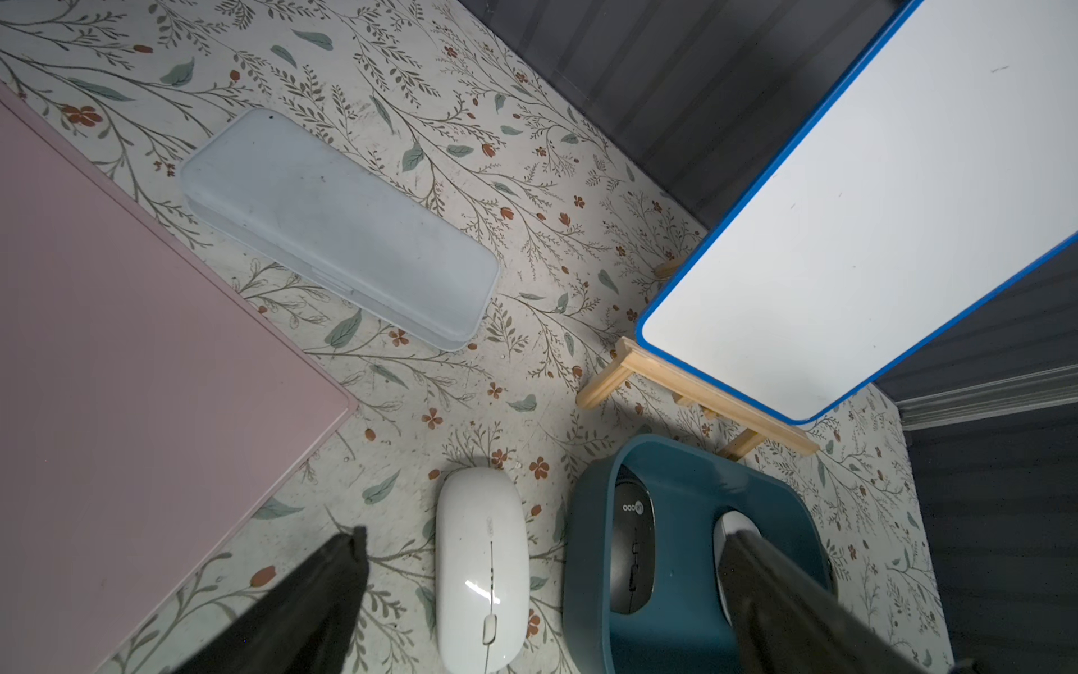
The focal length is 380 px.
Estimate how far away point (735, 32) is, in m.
0.436
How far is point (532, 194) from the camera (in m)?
0.414
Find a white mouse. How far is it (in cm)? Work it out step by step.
Position in the image: (480, 537)
Endpoints: (436, 571), (529, 570)
Size in the image = √((529 − 436)² + (571 − 570)²) = 93 px
Real size ≈ 5.8 cm
Distance = focal length × real size ÷ size in the image = 380 × 5.8 ÷ 93 = 23.7 cm
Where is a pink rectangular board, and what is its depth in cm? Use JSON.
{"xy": [166, 408], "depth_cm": 20.4}
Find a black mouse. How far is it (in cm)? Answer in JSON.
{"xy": [634, 515], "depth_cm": 29.2}
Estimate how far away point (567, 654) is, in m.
0.264
